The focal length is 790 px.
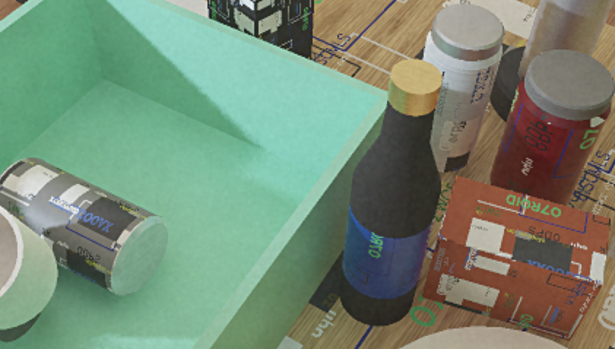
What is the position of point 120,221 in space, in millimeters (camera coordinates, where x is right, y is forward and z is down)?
(-134, 584, 34)

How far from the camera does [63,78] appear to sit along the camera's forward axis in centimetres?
72.7

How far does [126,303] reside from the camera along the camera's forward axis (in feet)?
2.016

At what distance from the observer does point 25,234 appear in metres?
0.507

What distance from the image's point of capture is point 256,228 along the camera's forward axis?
66.6 cm

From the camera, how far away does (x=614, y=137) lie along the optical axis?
0.757m

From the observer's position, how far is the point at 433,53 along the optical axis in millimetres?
631

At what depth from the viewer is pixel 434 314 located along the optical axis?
61.8cm

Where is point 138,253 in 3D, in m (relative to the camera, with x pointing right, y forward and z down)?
(-0.124, 0.590, 0.058)

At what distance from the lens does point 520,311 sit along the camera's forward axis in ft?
1.960

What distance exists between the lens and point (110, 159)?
2.333 feet
